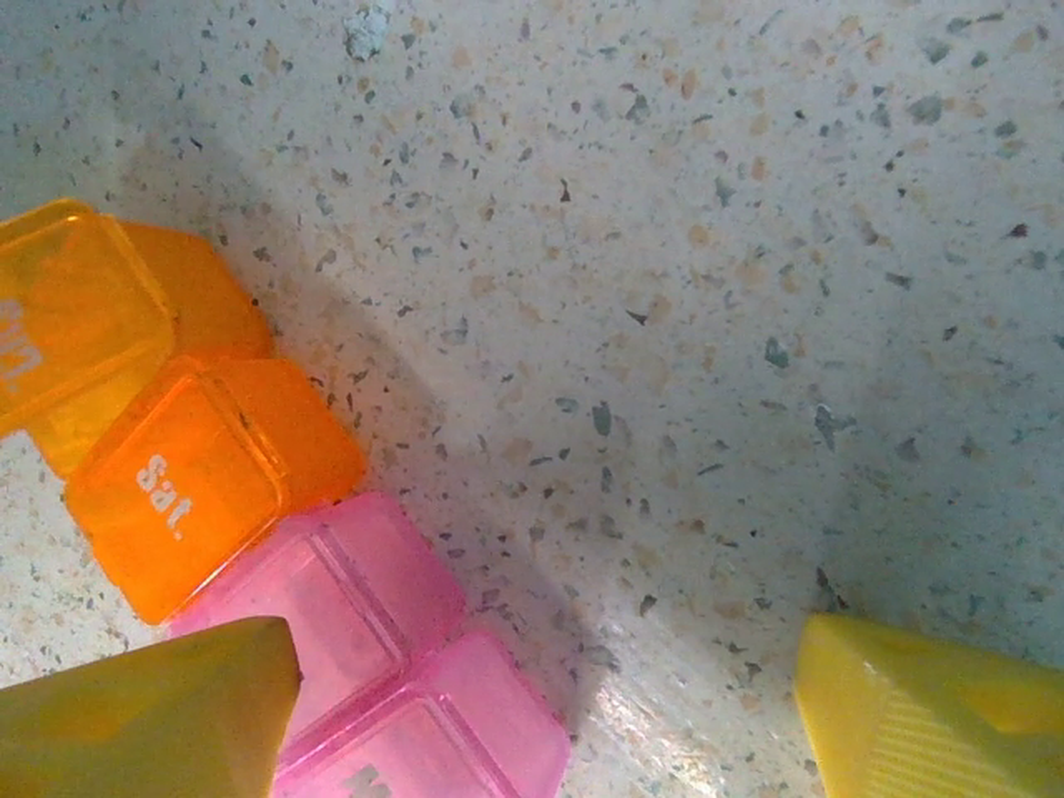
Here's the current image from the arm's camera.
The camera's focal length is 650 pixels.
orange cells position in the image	(183, 474)
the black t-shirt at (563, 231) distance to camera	Black t-shirt not found
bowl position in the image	No bowl visible
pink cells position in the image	(383, 649)
